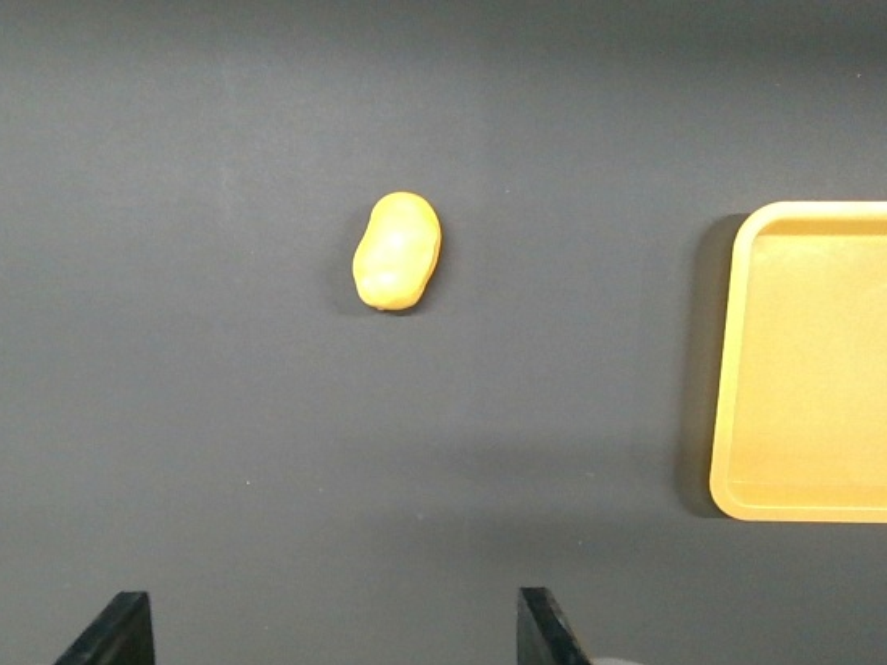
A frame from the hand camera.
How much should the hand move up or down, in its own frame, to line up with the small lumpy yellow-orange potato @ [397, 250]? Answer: The gripper should go 0.144m up.
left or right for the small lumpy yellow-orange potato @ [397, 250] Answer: The answer is right.
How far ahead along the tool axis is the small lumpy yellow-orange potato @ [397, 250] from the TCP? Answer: Approx. 0.332m.
